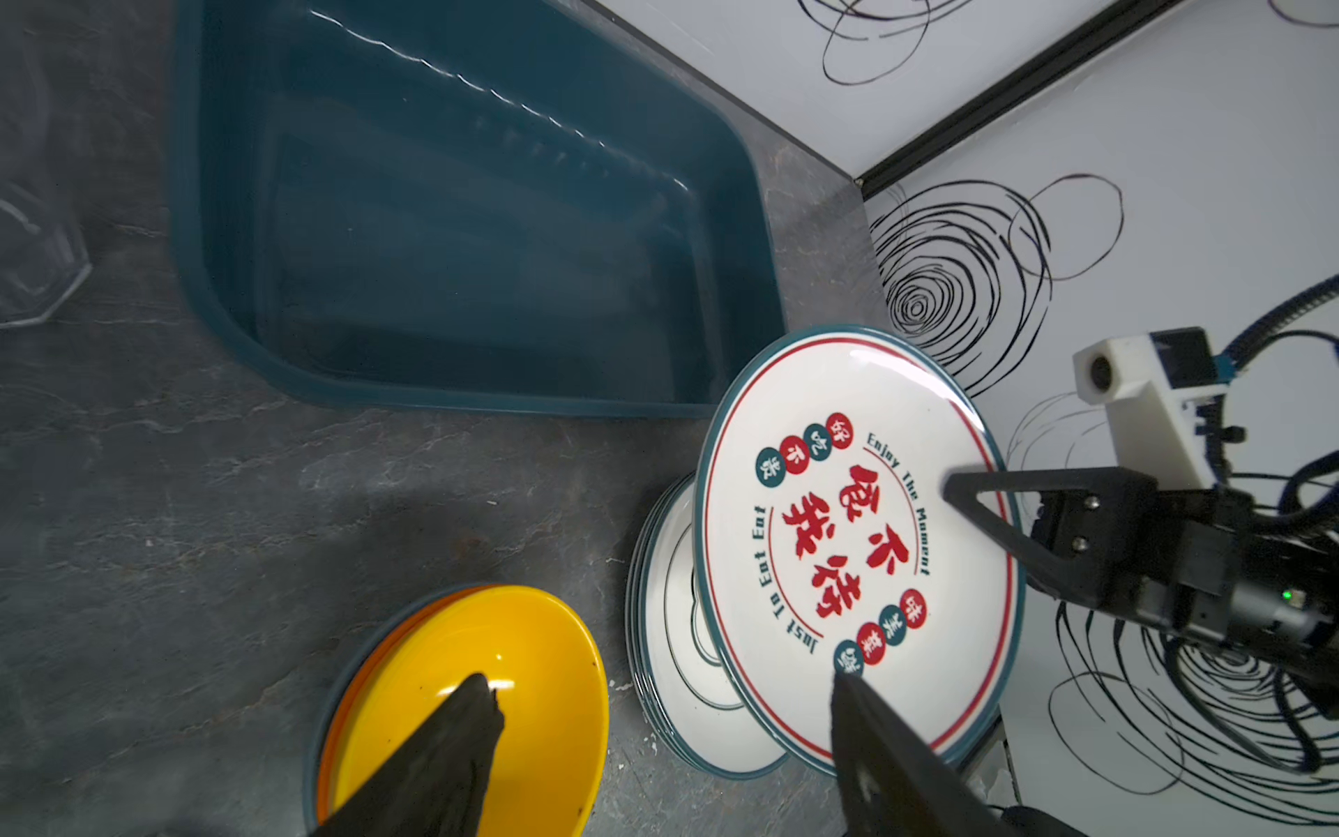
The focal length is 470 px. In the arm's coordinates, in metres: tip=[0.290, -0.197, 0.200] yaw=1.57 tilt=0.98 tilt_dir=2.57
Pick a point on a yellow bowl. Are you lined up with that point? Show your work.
Yellow bowl: at (504, 632)
Spot straight below the gripper: (452, 641)
Error right in the image ≈ 0.023 m
Error up in the image ≈ 0.002 m
Image right, in the arm's axes = (cos(yaw), sin(yaw)) = (cos(1.57), sin(1.57)) = (0.001, 1.000)
Image up, in the arm's axes = (-sin(yaw), cos(yaw)) = (-1.000, 0.001)
Move = error right × image right + error up × image up = 0.023 × (0.001, 1.000) + 0.002 × (-1.000, 0.001) = (-0.002, 0.023) m
Goal = tip + move = (0.290, -0.197) + (-0.002, 0.023) = (0.288, -0.174) m
Length of the move = √((-0.002)² + 0.023²) = 0.023 m
Lined up (within 0.02 m)? 0.023 ≥ 0.02, so no
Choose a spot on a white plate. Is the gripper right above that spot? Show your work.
White plate: at (718, 730)
Spot straight below the gripper: (452, 641)
Error right in the image ≈ 0.190 m
Error up in the image ≈ -0.067 m
Image right, in the arm's axes = (cos(yaw), sin(yaw)) = (cos(1.57), sin(1.57)) = (0.001, 1.000)
Image up, in the arm's axes = (-sin(yaw), cos(yaw)) = (-1.000, 0.001)
Move = error right × image right + error up × image up = 0.190 × (0.001, 1.000) + (-0.067) × (-1.000, 0.001) = (0.067, 0.190) m
Goal = tip + move = (0.290, -0.197) + (0.067, 0.190) = (0.357, -0.007) m
Length of the move = √(0.067² + 0.190²) = 0.201 m
Lined up (within 0.02 m)? 0.201 ≥ 0.02, so no
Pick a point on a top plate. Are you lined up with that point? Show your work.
Top plate: at (848, 577)
Spot straight below the gripper: (452, 641)
Error right in the image ≈ 0.164 m
Error up in the image ≈ 0.023 m
Image right, in the arm's axes = (cos(yaw), sin(yaw)) = (cos(1.57), sin(1.57)) = (0.001, 1.000)
Image up, in the arm's axes = (-sin(yaw), cos(yaw)) = (-1.000, 0.001)
Move = error right × image right + error up × image up = 0.164 × (0.001, 1.000) + 0.023 × (-1.000, 0.001) = (-0.023, 0.164) m
Goal = tip + move = (0.290, -0.197) + (-0.023, 0.164) = (0.267, -0.033) m
Length of the move = √((-0.023)² + 0.164²) = 0.166 m
Lined up (within 0.02 m)? 0.166 ≥ 0.02, so no
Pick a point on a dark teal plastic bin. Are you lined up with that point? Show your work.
Dark teal plastic bin: at (471, 222)
Spot straight below the gripper: (452, 641)
Error right in the image ≈ -0.002 m
Error up in the image ≈ 0.226 m
Image right, in the arm's axes = (cos(yaw), sin(yaw)) = (cos(1.57), sin(1.57)) = (0.001, 1.000)
Image up, in the arm's axes = (-sin(yaw), cos(yaw)) = (-1.000, 0.001)
Move = error right × image right + error up × image up = -0.002 × (0.001, 1.000) + 0.226 × (-1.000, 0.001) = (-0.226, -0.002) m
Goal = tip + move = (0.290, -0.197) + (-0.226, -0.002) = (0.064, -0.199) m
Length of the move = √((-0.226)² + (-0.002)²) = 0.226 m
Lined up (within 0.02 m)? 0.226 ≥ 0.02, so no
